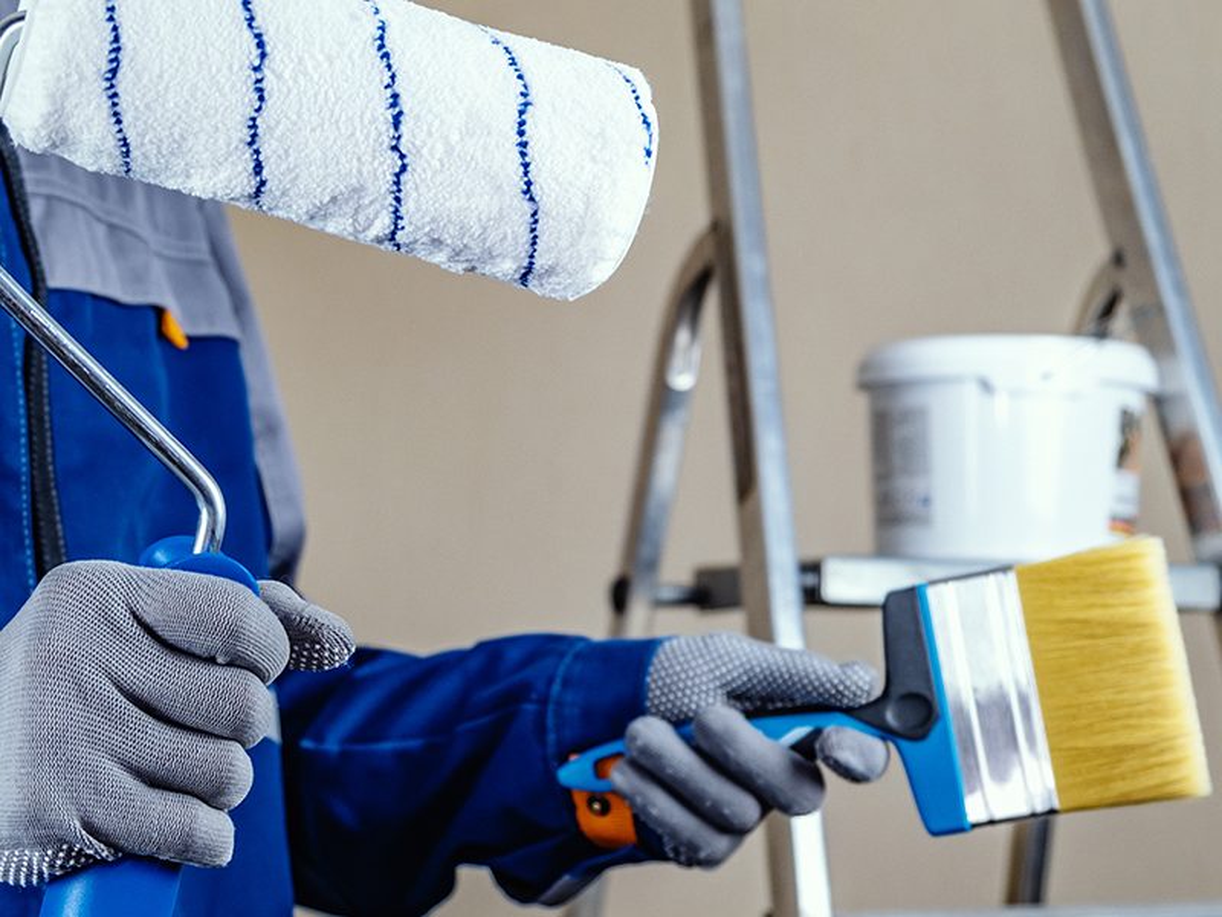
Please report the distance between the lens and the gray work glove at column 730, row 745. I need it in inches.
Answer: It's about 40.8 inches away.
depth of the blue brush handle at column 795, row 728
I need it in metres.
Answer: I'd estimate 1.064 metres.
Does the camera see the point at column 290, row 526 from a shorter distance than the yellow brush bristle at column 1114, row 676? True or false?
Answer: false
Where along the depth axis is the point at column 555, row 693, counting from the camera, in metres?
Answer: Maybe 1.144 metres.
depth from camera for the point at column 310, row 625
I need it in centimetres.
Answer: Its depth is about 83.2 centimetres.
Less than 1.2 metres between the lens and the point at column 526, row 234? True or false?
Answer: true
